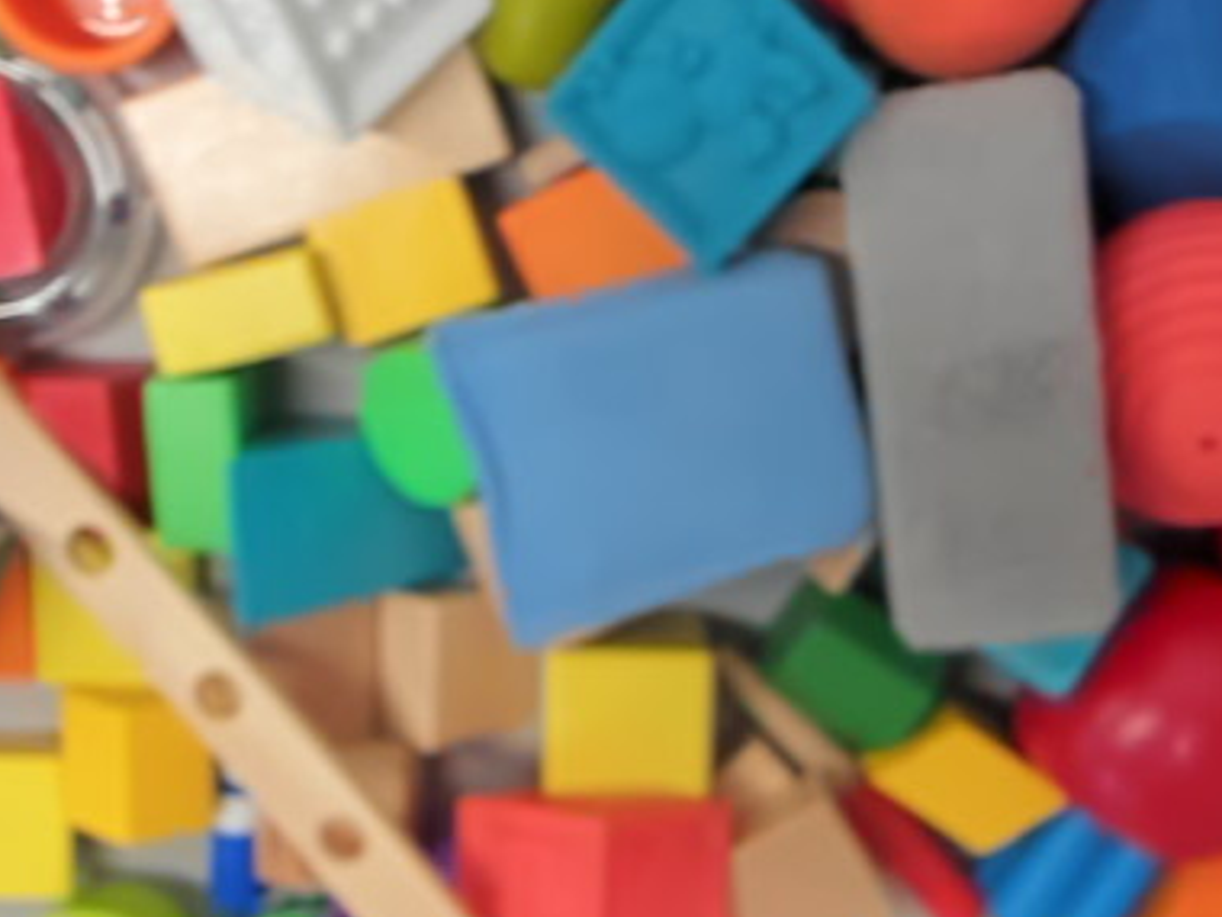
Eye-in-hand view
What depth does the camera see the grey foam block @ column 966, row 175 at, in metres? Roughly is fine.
About 0.37 m
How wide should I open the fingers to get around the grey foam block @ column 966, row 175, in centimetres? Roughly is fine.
About 5 cm
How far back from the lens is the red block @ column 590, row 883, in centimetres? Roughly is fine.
About 41 cm
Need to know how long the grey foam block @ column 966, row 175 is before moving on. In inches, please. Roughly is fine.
About 5 in
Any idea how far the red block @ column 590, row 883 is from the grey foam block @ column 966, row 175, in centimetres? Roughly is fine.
About 18 cm
